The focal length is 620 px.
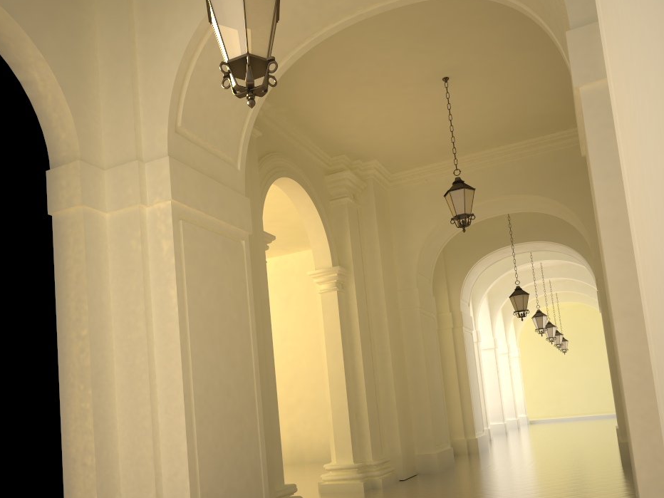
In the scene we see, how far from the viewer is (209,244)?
647cm

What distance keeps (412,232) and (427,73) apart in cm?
438

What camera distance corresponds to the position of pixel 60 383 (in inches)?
221

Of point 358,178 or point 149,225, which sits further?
point 358,178

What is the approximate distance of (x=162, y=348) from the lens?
572 cm

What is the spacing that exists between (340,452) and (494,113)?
22.6 ft

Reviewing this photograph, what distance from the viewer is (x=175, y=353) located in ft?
18.5

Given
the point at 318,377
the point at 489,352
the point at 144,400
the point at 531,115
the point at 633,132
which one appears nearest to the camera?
the point at 633,132

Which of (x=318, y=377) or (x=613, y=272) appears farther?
(x=318, y=377)

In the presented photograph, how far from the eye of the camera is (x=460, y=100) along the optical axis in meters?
11.3

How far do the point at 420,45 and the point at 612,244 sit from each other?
600 cm

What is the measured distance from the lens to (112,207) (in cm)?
611

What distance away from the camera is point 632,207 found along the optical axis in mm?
1315

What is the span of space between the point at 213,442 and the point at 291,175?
20.7 feet

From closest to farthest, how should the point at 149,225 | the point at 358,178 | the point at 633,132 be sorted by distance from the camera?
the point at 633,132, the point at 149,225, the point at 358,178

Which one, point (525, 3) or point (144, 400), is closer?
point (144, 400)

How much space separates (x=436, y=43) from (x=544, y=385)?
104 feet

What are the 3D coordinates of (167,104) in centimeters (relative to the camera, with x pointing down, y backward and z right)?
(-137, -624, -158)

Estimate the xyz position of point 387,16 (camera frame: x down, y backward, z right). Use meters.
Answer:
(-3.04, -8.85, 0.74)

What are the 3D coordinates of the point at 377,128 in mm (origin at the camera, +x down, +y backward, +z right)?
(-2190, -12023, 846)

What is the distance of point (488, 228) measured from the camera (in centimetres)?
1791

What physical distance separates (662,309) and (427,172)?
43.5ft

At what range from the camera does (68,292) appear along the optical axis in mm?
5786
